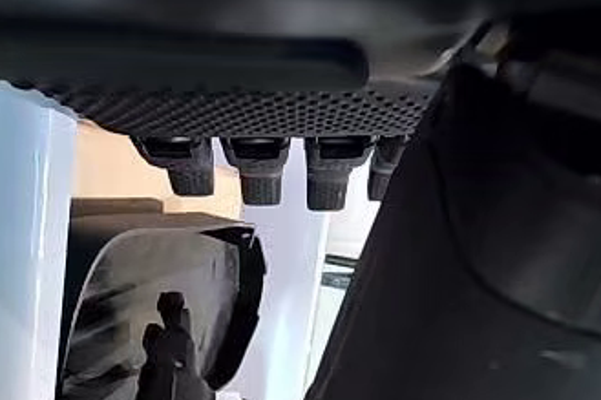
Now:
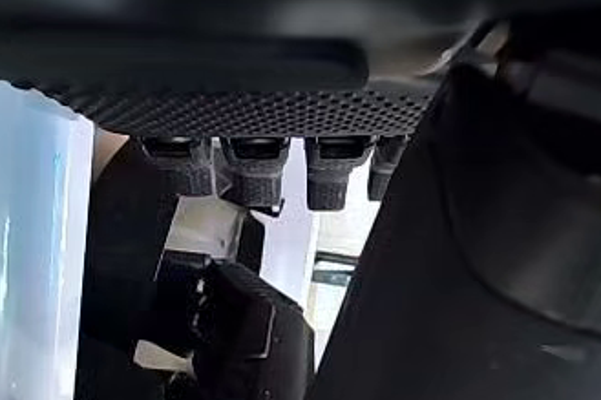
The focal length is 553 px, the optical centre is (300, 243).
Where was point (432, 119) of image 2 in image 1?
on the gripper
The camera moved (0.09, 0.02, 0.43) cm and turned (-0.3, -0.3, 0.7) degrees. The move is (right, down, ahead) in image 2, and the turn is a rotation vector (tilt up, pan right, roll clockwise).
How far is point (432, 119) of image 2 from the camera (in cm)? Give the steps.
In image 1: it moves with the camera, so can't triangulate
Depth by eye ≈ 5.8 cm
